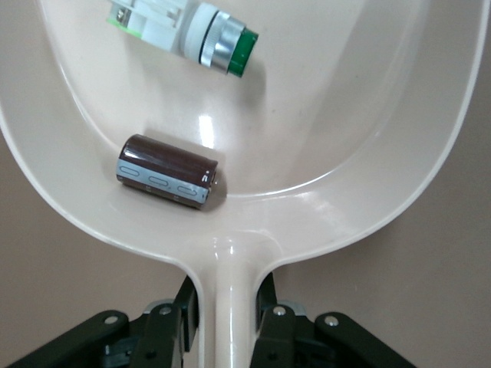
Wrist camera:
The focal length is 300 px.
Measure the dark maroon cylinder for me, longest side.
about 76 millimeters
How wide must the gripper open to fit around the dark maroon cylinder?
about 43 millimeters
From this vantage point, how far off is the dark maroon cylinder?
about 241 millimeters
